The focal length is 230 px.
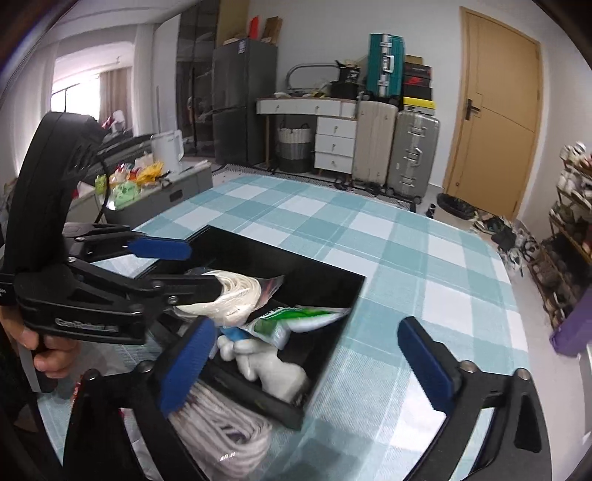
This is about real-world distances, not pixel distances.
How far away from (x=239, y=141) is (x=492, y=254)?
232.7cm

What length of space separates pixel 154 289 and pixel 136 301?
1.4 cm

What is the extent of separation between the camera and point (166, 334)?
137 millimetres

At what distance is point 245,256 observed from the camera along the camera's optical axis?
224 mm

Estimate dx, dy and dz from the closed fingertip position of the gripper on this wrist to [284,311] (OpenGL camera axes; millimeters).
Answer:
(-21, -11, -63)

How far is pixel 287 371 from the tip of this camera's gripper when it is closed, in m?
0.049

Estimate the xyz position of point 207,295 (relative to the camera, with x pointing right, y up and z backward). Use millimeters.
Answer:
(-61, -24, -129)

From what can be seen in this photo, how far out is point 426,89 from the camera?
4.036 ft

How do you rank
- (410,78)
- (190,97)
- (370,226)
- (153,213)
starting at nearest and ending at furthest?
1. (370,226)
2. (153,213)
3. (410,78)
4. (190,97)

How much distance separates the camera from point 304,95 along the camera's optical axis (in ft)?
5.365

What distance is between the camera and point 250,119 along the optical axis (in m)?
1.885

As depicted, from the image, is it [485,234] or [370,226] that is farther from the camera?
[485,234]

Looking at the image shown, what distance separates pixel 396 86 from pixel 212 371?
1953 millimetres

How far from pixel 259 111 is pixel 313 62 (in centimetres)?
77.2

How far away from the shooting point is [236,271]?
0.797 ft

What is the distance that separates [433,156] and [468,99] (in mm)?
851

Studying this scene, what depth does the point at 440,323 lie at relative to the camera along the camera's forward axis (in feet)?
0.748

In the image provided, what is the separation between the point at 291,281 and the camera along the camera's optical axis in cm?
21.3

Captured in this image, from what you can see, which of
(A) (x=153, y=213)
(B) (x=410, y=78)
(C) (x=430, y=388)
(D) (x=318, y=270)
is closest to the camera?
(C) (x=430, y=388)

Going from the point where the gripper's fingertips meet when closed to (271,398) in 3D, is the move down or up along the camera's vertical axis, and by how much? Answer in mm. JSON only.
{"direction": "down", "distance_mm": 37}

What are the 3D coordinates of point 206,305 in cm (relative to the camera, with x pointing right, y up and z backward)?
(-8.5, -4.1, -17.6)

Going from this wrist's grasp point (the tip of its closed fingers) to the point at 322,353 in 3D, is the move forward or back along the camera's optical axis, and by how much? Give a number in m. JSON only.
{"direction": "forward", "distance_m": 0.061}

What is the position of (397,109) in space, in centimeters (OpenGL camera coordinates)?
(69.3, 112.7, -138.1)

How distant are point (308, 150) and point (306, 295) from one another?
201.3 centimetres

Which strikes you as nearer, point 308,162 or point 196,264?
point 196,264

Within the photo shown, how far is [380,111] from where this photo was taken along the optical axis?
1.404 m

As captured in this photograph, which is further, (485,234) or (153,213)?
(485,234)
